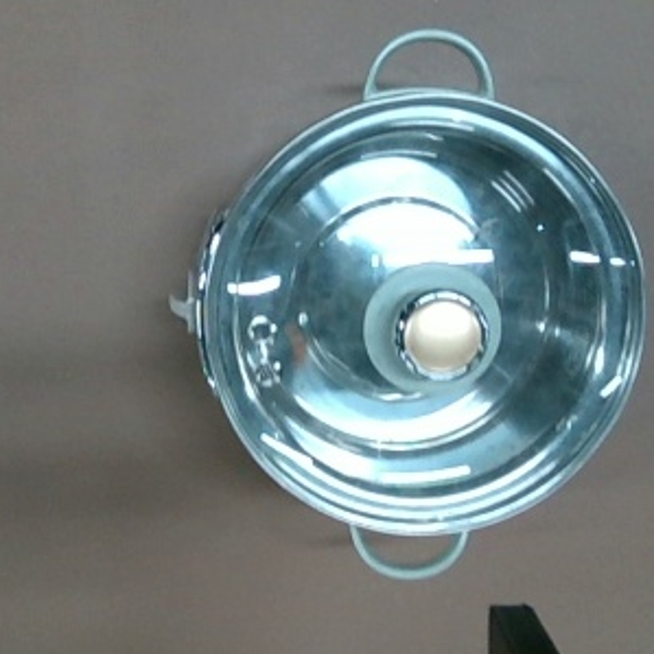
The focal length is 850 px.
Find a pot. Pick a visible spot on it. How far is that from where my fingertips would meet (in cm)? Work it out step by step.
Where the fingertips would meet: pixel (240, 622), depth ≈ 16.4 cm
Pot: pixel (414, 305), depth ≈ 41.2 cm
Ahead = object depth - fingertip depth = 41.2 - 16.4 = 24.8 cm
Right of the fingertips ≈ 6.8 cm
Down from the fingertips ≈ -6.4 cm
Distance = √(ahead² + right² + down²) = √(24.8² + 6.8² + (-6.4)²) = 26.5 cm
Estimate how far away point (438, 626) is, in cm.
61.5
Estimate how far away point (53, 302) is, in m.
0.582
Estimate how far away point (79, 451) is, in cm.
59.7
